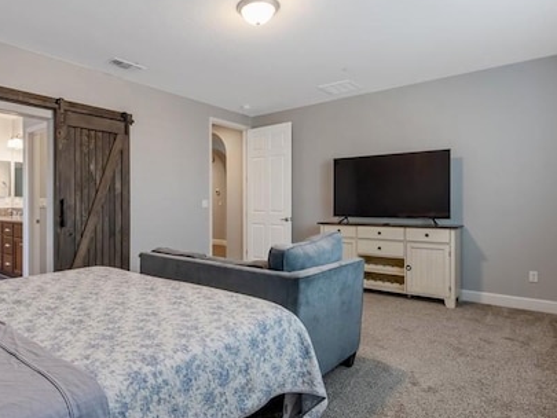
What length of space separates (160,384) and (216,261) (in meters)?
1.40

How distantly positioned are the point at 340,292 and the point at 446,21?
2350 millimetres

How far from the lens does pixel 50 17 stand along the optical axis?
2.82m

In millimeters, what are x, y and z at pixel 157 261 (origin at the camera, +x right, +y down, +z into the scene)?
(-910, 397, 2770)

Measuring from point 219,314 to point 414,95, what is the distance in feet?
13.5

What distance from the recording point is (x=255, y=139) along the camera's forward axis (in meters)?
5.97

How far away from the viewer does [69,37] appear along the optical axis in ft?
10.4

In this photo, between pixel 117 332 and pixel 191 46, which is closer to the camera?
pixel 117 332

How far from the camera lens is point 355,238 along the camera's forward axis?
4.77 meters

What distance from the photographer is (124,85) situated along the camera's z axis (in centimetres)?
426

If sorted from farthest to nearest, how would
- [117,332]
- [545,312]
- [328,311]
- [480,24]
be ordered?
[545,312] → [480,24] → [328,311] → [117,332]

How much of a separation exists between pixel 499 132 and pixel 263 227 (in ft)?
10.5

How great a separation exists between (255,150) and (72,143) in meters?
2.85

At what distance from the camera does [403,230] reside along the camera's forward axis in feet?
14.6

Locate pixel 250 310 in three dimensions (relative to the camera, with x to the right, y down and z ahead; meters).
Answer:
(-0.13, 0.45, 1.70)

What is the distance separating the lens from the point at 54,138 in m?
3.62

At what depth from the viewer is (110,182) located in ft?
13.4

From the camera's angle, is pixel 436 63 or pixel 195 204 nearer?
pixel 436 63

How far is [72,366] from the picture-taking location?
3.41 ft

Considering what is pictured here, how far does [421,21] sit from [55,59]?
11.0 ft

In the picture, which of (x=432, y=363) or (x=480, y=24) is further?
(x=480, y=24)

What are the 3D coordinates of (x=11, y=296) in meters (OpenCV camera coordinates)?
(-1.36, 0.44, 1.80)

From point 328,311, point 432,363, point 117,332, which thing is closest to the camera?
point 117,332
